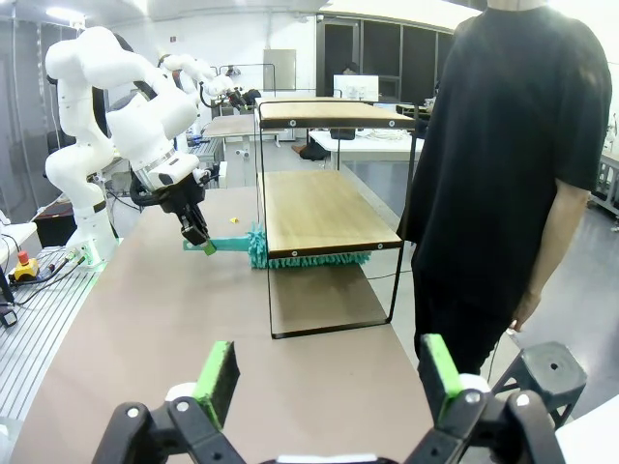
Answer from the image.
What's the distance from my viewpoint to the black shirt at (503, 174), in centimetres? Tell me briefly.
The range from the camera to the black shirt at (503, 174) is 50.3 centimetres.
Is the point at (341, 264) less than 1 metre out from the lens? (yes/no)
yes
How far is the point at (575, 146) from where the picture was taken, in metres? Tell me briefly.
From the lens, the point at (575, 146) is about 0.399 metres away.
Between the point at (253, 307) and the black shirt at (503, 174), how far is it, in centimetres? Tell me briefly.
distance from the black shirt at (503, 174) to the point at (253, 307) is roughly 48.8 centimetres
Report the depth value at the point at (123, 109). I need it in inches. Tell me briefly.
The camera is separated from the point at (123, 109) by 19.4 inches.
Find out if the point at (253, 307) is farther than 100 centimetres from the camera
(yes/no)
no
